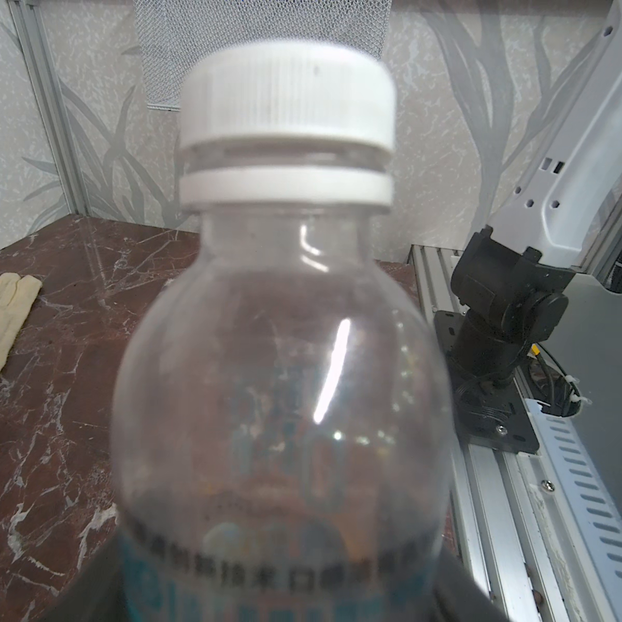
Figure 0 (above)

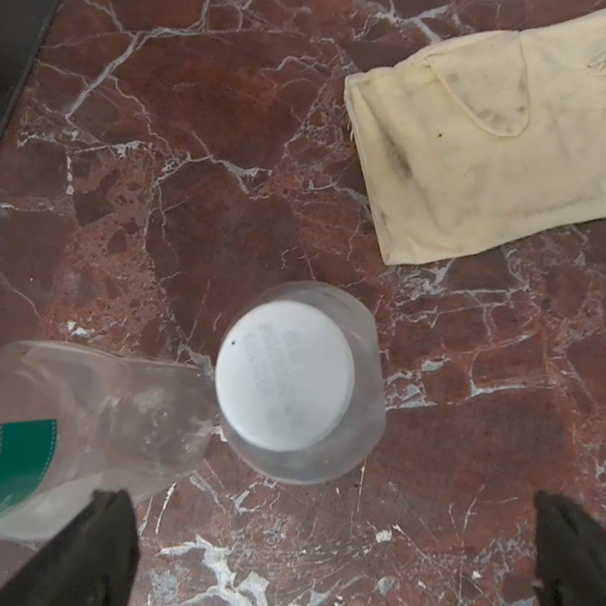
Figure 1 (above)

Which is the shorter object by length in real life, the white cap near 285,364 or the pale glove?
white cap

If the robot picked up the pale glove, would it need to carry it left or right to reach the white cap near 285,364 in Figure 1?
left

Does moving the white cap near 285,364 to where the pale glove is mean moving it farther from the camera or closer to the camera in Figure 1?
farther

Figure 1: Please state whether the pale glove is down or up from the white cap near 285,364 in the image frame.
up

